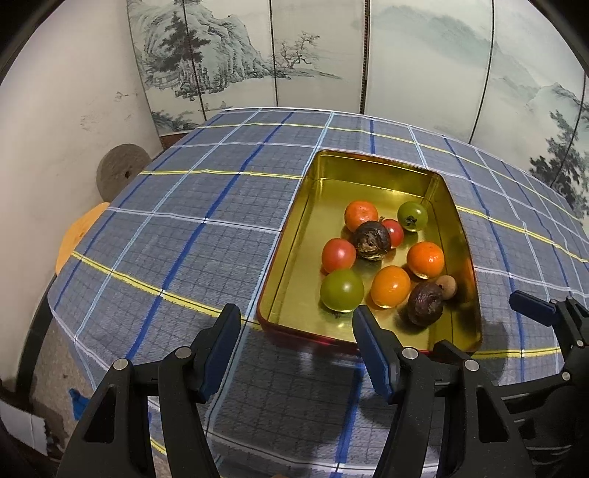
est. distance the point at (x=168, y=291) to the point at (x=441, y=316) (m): 0.281
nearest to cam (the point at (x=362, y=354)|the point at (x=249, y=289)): point at (x=362, y=354)
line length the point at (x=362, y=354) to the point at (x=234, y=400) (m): 0.118
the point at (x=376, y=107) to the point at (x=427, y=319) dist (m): 0.874
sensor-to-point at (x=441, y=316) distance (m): 0.181
